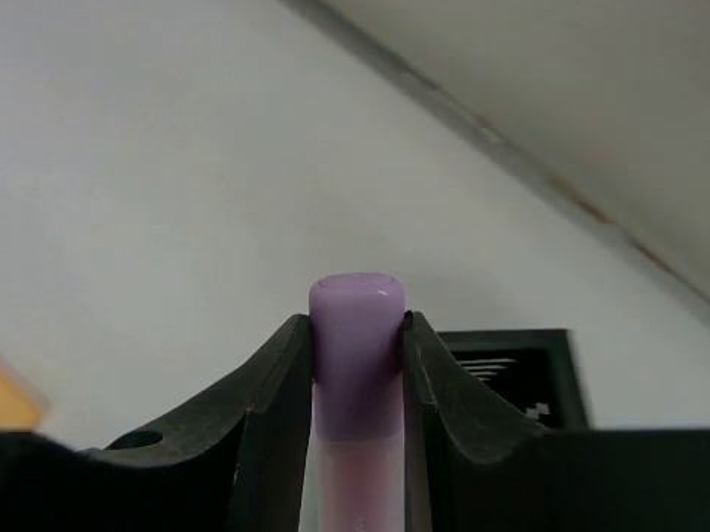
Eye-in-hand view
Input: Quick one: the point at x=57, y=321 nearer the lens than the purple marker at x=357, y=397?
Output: no
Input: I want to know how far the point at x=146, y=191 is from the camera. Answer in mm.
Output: The point at x=146, y=191 sits about 445 mm away.
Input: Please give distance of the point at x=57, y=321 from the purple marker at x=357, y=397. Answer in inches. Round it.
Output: Approximately 13 in.
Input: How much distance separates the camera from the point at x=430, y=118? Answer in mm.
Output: Estimated at 524 mm.
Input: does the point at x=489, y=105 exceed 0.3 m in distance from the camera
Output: yes
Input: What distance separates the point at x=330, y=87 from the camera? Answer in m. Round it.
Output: That's 0.52 m.
